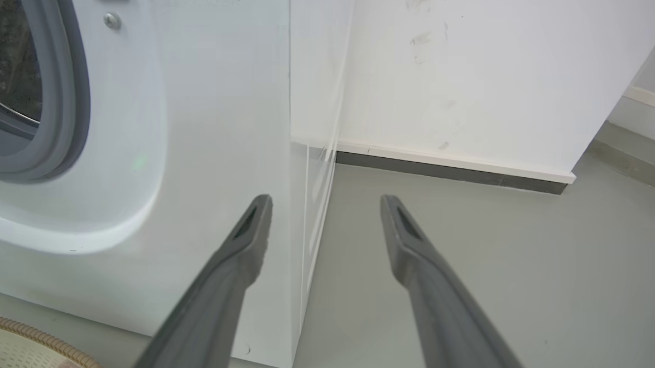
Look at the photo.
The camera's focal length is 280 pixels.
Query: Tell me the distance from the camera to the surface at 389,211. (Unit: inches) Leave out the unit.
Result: 4.0
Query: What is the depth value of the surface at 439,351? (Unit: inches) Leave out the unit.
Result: 2.4
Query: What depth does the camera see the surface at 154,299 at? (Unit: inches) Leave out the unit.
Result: 12.2
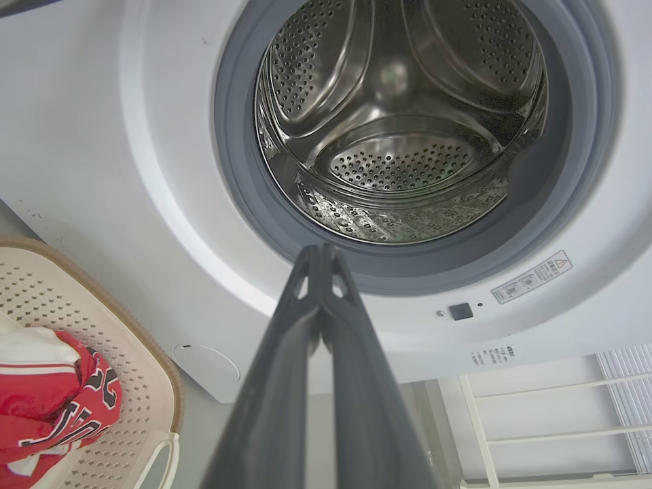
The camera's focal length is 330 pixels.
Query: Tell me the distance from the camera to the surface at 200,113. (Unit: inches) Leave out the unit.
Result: 12.4
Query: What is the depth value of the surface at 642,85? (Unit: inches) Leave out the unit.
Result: 9.3
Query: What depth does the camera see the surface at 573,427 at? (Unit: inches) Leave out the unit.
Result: 70.8
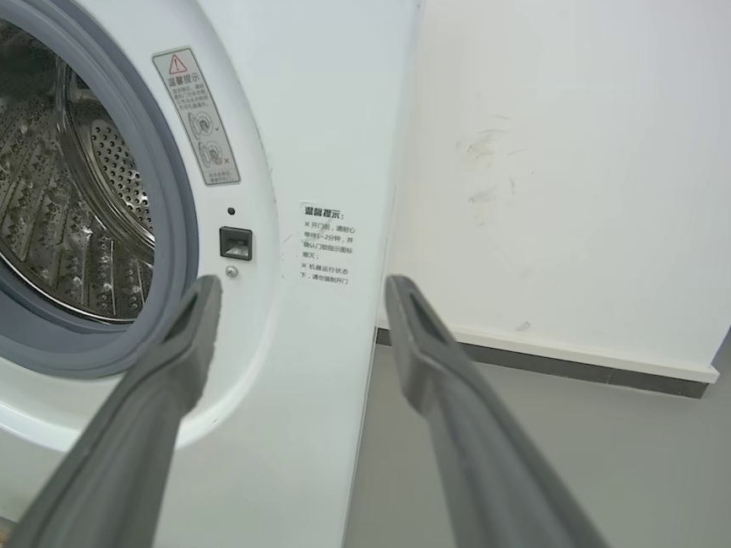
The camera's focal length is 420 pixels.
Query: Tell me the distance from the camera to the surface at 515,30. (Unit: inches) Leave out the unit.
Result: 27.9
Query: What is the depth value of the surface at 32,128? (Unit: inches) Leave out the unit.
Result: 21.7
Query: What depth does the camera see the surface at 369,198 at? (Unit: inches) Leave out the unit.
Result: 9.0
